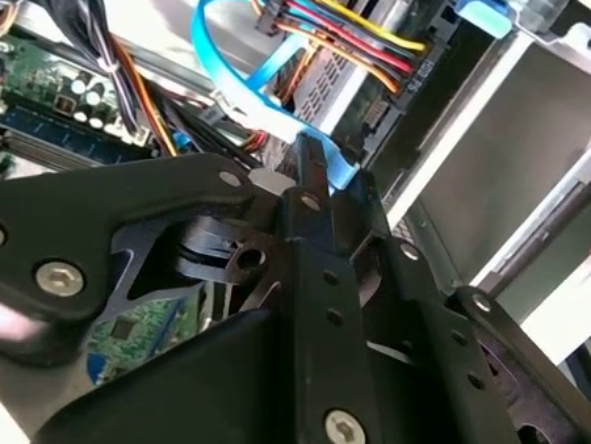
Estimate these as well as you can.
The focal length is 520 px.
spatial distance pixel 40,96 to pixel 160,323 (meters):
0.19
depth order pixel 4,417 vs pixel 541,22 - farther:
pixel 541,22
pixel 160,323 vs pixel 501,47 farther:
pixel 160,323
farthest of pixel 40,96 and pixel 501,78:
pixel 40,96
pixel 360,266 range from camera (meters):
0.13
